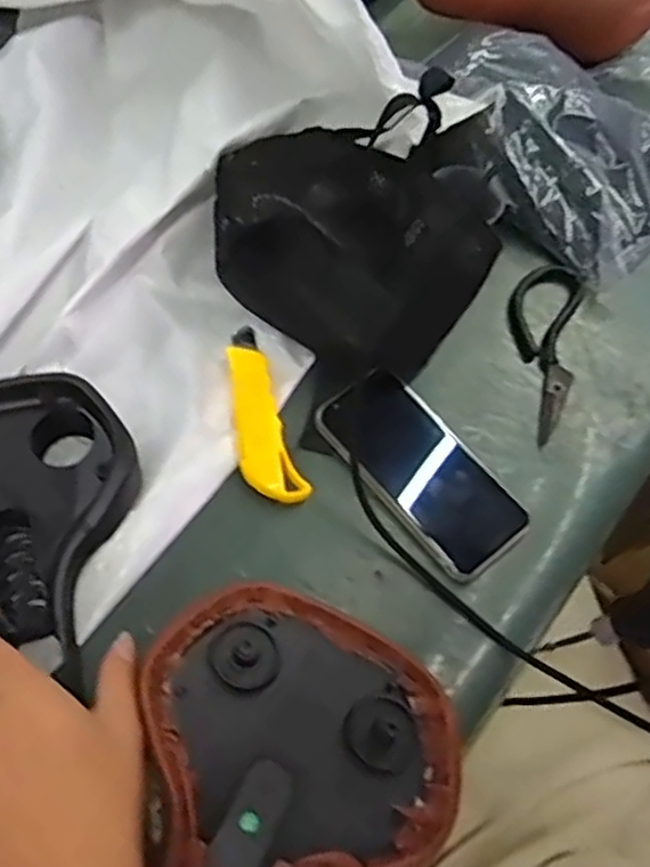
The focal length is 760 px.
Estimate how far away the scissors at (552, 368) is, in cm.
61.9
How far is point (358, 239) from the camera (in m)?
0.531
